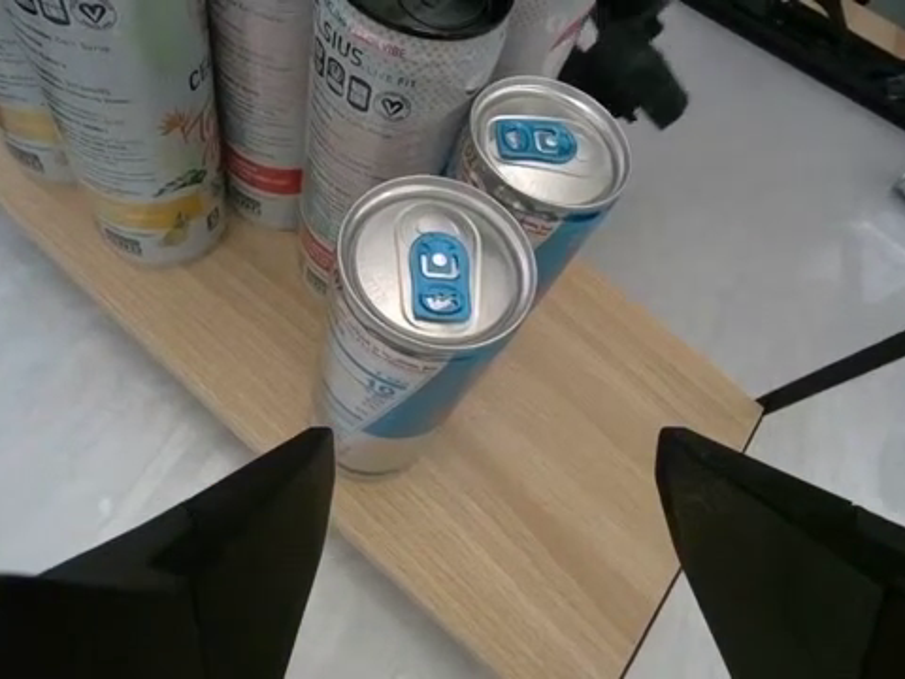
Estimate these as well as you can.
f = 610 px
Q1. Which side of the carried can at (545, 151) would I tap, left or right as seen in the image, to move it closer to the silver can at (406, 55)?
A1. Right

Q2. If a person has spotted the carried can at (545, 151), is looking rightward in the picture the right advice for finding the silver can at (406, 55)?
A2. No

